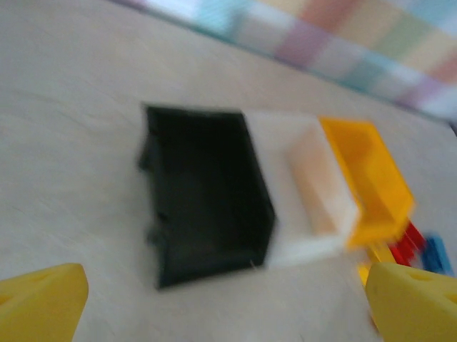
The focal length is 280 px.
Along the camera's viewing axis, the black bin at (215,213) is 0.35 m out.
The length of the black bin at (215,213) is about 0.18 m.
